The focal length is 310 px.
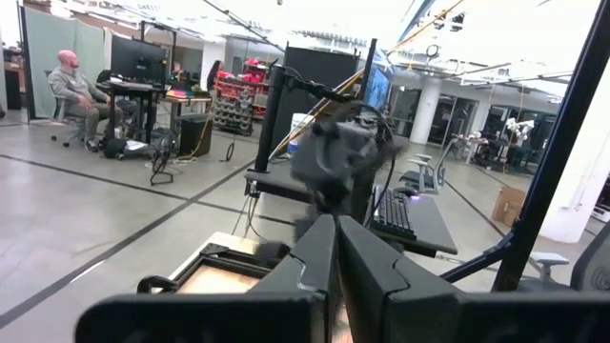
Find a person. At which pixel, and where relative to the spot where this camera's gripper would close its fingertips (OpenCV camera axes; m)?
(77, 90), offset (-2.831, -1.042, 3.635)

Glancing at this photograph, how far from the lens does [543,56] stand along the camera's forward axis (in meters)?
4.206

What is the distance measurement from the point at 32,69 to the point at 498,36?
241.33 inches

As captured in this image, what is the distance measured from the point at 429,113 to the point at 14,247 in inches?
190.90

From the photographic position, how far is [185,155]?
14.021 ft

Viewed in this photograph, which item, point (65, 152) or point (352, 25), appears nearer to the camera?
point (65, 152)

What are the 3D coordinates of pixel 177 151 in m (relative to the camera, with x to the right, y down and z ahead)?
(-1.747, -0.302, 4.142)

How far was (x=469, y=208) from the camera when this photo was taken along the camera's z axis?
4.171 m

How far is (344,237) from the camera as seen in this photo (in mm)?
89

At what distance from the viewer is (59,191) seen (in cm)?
278.4

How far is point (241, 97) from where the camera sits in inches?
202.18

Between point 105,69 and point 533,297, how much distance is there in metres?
5.142

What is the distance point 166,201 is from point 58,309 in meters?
1.490

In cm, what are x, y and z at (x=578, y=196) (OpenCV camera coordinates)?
(297.5, 24.6, 336.0)

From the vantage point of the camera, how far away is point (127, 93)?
381.4 cm

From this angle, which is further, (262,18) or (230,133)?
(230,133)

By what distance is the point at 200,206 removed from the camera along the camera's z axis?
10.047ft

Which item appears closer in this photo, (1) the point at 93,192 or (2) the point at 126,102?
(1) the point at 93,192
